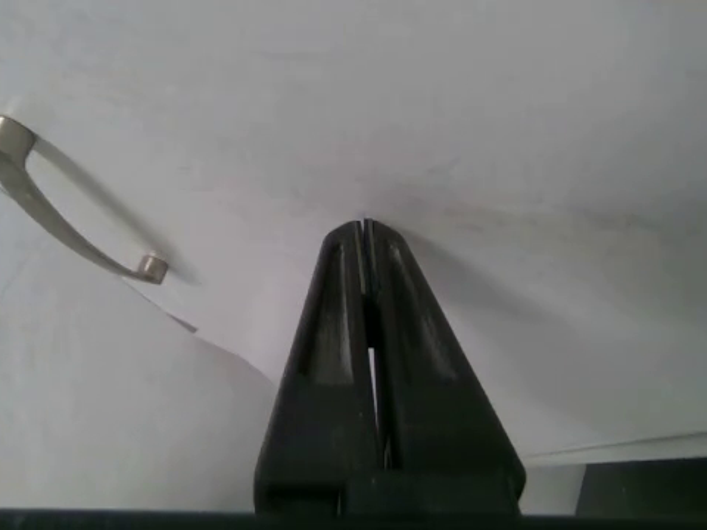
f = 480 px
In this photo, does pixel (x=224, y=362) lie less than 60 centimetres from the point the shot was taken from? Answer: No
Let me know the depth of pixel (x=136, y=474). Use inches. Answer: Depth: 35.0 inches.
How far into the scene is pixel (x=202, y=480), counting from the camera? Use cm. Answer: 87.3 centimetres from the camera.
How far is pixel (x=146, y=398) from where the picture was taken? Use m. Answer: Depth: 0.932 metres.
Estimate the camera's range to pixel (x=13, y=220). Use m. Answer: That's 1.109 metres.
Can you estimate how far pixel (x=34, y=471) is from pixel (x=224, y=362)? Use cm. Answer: Just about 42.4 centimetres.
